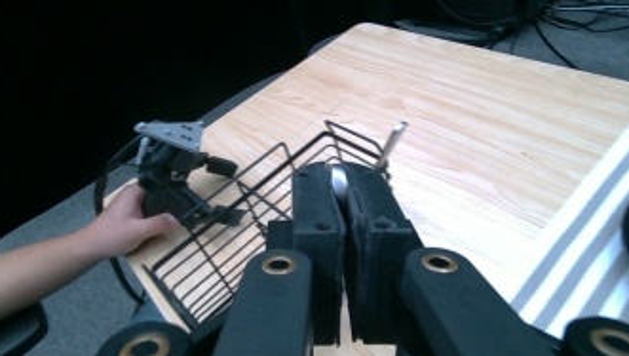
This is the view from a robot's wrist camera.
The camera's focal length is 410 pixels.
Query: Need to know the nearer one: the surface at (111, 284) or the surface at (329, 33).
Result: That would be the surface at (111, 284).
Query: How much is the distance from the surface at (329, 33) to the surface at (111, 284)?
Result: Best guess: 1.26 m.
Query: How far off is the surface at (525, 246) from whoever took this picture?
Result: Close to 0.41 m.
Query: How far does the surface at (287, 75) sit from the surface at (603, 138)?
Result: approx 0.47 m
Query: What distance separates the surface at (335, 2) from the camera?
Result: Looks like 1.66 m.
